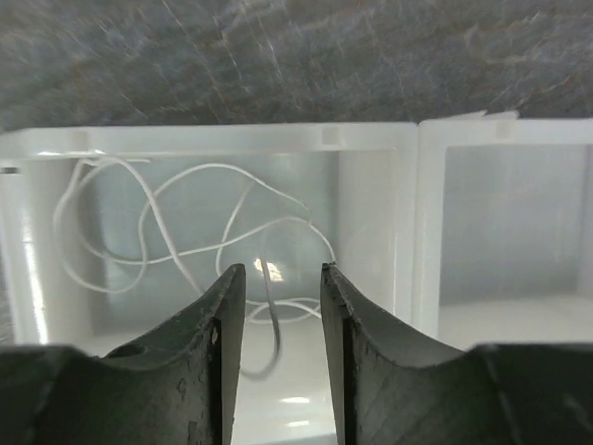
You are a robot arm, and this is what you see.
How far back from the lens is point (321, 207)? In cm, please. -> 23.2
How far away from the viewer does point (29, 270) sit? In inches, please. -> 6.7
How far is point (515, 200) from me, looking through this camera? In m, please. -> 0.254
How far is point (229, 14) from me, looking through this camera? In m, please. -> 0.208
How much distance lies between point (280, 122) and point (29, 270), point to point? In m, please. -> 0.143
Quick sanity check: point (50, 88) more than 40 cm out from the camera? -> no
